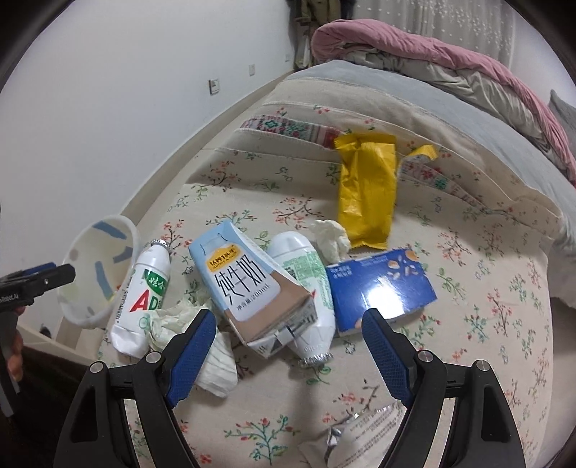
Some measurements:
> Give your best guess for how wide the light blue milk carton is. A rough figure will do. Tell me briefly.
Approximately 48 millimeters.
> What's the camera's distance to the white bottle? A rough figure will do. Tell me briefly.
About 161 millimeters.
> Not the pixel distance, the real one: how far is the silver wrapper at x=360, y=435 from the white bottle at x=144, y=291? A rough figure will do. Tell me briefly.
Just about 205 millimeters.
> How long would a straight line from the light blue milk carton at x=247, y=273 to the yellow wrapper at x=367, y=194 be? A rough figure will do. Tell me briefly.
Around 138 millimeters.
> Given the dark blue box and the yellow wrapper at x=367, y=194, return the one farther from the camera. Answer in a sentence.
The yellow wrapper is more distant.
